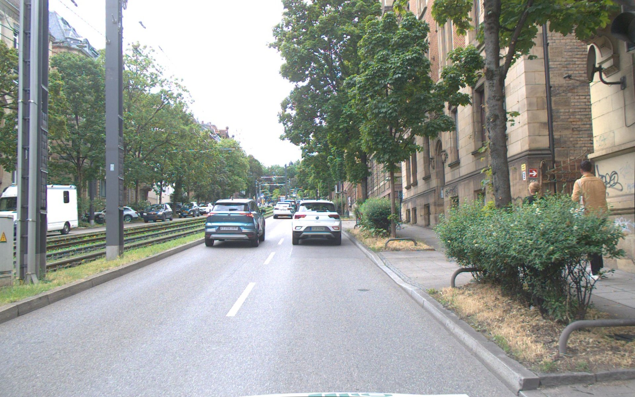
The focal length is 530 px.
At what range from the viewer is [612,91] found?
957cm

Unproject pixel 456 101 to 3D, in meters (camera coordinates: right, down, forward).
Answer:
(4.01, -2.70, 16.06)

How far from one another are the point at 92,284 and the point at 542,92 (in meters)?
10.5

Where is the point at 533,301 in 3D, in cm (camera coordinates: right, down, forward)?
(236, 113, 598)

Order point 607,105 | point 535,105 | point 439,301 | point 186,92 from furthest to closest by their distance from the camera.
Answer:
1. point 186,92
2. point 535,105
3. point 607,105
4. point 439,301

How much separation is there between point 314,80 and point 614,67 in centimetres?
1549

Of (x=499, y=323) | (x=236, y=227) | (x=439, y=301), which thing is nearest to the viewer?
(x=499, y=323)

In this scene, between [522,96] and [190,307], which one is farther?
[522,96]

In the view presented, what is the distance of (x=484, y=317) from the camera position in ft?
20.1

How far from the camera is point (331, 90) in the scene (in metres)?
24.6

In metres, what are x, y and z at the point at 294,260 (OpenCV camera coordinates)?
(-0.74, 1.64, 14.06)

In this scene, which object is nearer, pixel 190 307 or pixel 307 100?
pixel 190 307

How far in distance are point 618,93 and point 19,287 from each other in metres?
10.4

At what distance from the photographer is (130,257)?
47.4ft

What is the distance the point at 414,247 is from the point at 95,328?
9.84 metres

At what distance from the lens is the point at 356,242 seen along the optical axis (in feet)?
64.6

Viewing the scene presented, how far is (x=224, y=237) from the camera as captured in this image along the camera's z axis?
55.0ft

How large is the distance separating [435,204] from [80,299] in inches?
668

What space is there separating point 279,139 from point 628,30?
21107 millimetres

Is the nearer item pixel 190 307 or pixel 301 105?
pixel 190 307

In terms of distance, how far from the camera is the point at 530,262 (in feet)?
16.9

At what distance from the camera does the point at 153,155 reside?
55217 mm

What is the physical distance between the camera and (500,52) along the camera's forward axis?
6.92m
